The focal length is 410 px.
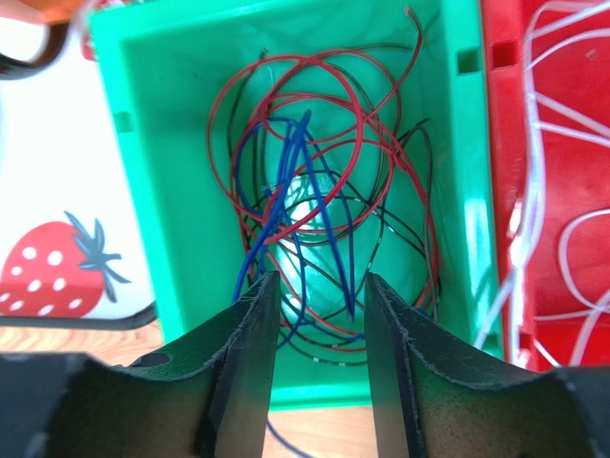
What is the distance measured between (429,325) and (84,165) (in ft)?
0.692

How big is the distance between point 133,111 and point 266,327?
8.5 cm

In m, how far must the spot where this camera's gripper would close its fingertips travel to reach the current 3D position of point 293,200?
0.070

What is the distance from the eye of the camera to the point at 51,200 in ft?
0.786

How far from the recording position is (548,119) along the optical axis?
0.183 meters

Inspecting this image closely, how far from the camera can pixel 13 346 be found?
10.60 inches

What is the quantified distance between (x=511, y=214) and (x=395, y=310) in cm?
5.1

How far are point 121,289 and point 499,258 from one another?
0.203m

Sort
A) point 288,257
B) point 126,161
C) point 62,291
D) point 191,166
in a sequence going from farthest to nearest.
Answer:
point 62,291, point 288,257, point 191,166, point 126,161

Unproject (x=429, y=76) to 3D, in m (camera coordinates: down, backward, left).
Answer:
(-0.059, -0.157, -0.048)

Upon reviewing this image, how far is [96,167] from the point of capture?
23.0 centimetres

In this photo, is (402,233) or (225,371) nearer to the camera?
(225,371)

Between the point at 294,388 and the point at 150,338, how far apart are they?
10.6cm

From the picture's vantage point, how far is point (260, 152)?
0.684 feet

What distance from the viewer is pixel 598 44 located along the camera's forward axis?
0.174 metres

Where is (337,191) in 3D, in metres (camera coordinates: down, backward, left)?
(-0.017, -0.186, -0.015)

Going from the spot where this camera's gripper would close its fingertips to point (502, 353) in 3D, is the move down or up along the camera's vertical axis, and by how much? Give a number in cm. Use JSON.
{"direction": "down", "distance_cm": 2.1}

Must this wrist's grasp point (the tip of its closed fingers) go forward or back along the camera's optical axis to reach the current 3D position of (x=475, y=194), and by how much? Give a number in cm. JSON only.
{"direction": "back", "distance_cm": 2.5}

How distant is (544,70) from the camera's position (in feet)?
0.589

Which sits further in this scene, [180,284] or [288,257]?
[288,257]

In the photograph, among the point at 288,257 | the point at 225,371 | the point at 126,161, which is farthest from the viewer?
the point at 288,257

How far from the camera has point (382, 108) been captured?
0.194 metres

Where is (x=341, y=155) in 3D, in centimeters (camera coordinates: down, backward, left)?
(-3.6, -20.2, -1.8)

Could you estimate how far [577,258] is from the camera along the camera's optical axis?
0.632 feet

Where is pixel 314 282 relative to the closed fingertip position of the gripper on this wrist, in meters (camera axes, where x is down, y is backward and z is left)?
(0.008, -0.069, 0.001)

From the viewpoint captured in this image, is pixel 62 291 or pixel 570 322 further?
pixel 62 291

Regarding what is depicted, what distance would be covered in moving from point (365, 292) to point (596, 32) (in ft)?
0.516
